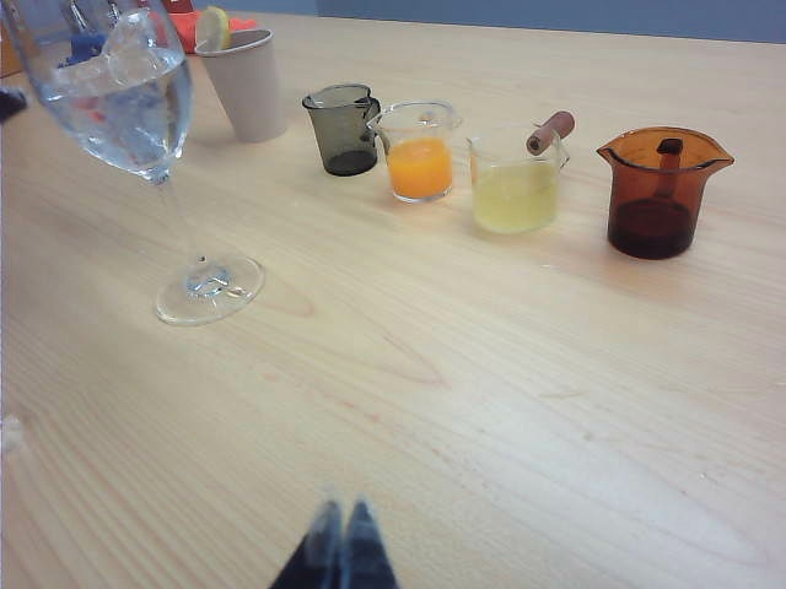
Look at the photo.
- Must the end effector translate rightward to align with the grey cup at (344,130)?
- no
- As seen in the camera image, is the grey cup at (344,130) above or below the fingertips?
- above
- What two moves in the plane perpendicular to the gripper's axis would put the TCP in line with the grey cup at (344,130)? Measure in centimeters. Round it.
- left by 5 centimeters and down by 5 centimeters
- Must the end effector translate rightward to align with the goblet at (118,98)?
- no
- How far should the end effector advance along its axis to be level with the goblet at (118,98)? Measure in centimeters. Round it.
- 22 centimeters
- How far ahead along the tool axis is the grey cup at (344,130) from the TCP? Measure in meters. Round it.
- 0.40 meters
